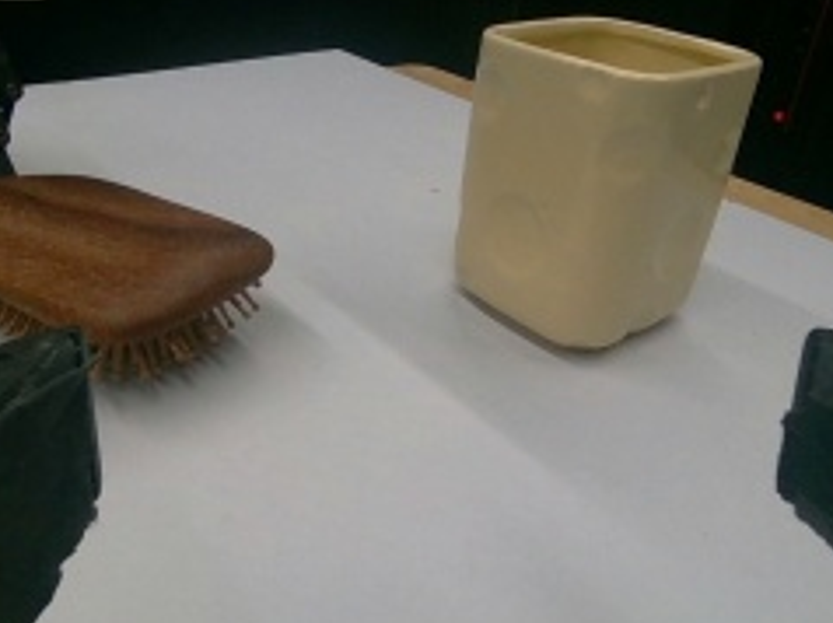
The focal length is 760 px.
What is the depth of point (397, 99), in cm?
57.8
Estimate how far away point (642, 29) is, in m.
0.310
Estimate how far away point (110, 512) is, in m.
0.217
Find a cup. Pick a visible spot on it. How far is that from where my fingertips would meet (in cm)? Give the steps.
Where the fingertips would meet: at (433, 351), depth ≈ 11.2 cm
Cup: at (607, 96), depth ≈ 24.2 cm
Forward = object depth - fingertip depth = 24.2 - 11.2 = 13.0 cm
Right of the fingertips ≈ 6.6 cm
Down from the fingertips ≈ -7.4 cm
Total distance = √(forward² + right² + down²) = √(13.0² + 6.6² + (-7.4)²) = 16.3 cm
